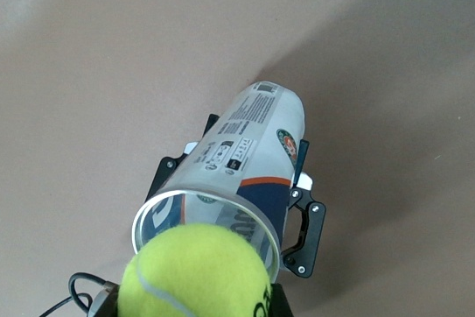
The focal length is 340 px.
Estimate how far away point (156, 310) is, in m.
0.118
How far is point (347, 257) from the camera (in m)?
0.374
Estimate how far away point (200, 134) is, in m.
0.367
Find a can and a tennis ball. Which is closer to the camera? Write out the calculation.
Can: pixel (234, 181), depth: about 16.8 cm
Tennis ball: pixel (193, 305), depth: about 11.6 cm
Comparison: 11.6 < 16.8
Answer: tennis ball
